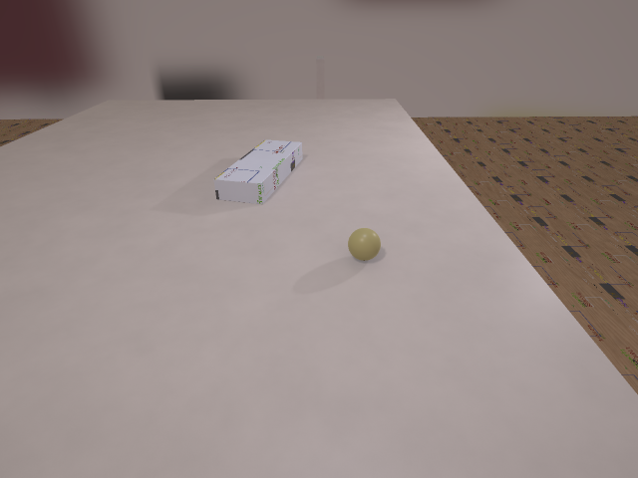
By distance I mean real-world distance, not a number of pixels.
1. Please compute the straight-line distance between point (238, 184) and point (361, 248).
10.0 inches
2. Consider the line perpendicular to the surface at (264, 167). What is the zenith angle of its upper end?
0 degrees
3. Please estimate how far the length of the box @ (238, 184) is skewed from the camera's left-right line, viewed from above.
76 degrees
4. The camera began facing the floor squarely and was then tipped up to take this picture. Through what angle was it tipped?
60 degrees
